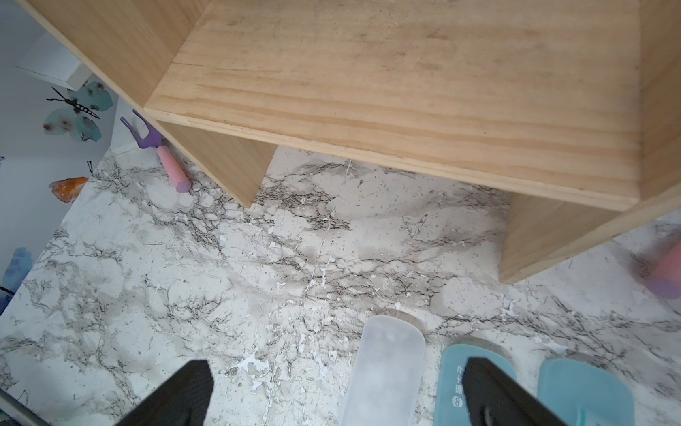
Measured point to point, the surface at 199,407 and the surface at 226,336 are 32.0 cm apart.
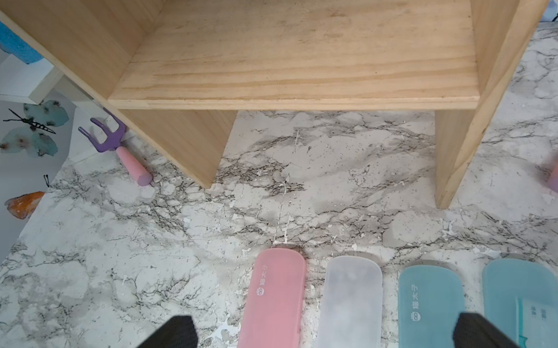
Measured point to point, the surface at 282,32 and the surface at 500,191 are 34.8 cm apart.
